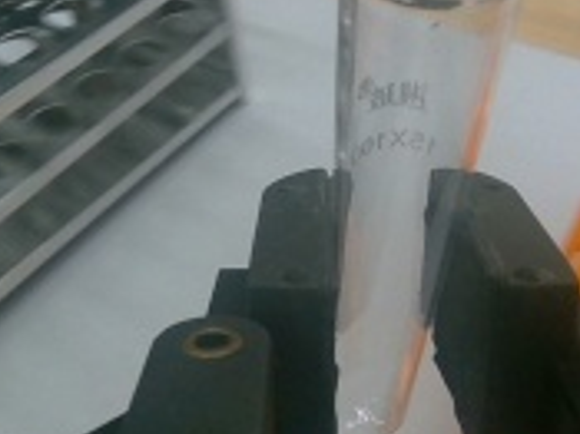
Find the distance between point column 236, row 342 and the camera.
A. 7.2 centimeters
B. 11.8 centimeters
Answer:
A
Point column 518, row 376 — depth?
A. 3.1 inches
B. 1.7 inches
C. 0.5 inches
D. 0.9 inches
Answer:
A
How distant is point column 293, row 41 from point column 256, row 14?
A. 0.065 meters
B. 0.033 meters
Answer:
B
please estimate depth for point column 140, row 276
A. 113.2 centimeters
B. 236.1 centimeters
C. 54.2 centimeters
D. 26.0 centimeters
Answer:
D
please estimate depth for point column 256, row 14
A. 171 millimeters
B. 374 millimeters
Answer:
B
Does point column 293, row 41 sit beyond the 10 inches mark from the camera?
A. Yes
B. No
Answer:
A
